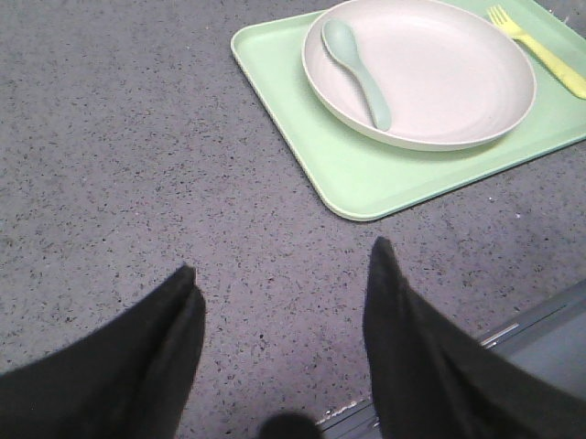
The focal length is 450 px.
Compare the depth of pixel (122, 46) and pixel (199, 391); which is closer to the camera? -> pixel (199, 391)
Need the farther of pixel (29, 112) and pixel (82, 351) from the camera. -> pixel (29, 112)
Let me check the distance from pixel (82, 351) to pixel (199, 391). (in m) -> 0.223 m
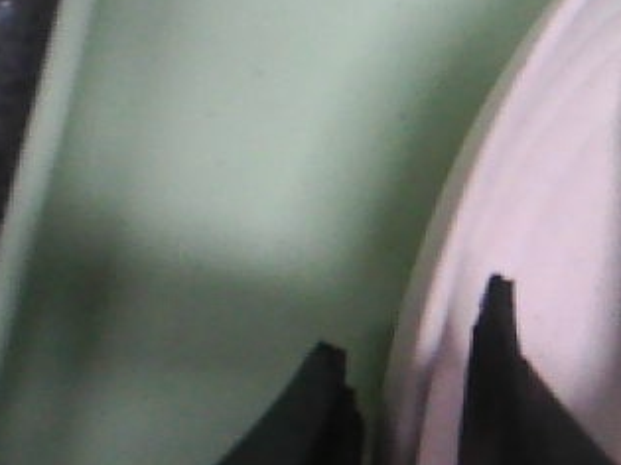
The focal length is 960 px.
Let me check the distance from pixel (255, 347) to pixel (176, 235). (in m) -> 0.018 m
